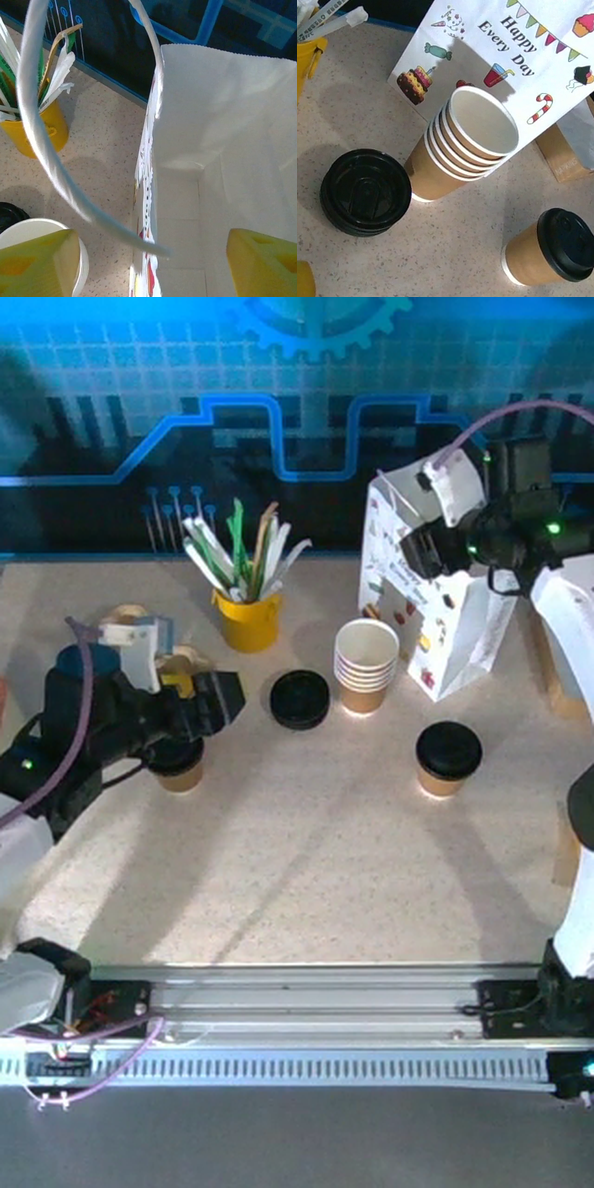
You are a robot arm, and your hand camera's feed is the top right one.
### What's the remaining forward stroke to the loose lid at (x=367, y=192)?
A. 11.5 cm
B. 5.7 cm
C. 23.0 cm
C. 23.0 cm

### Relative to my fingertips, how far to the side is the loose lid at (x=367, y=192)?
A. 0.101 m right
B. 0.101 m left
B. 0.101 m left

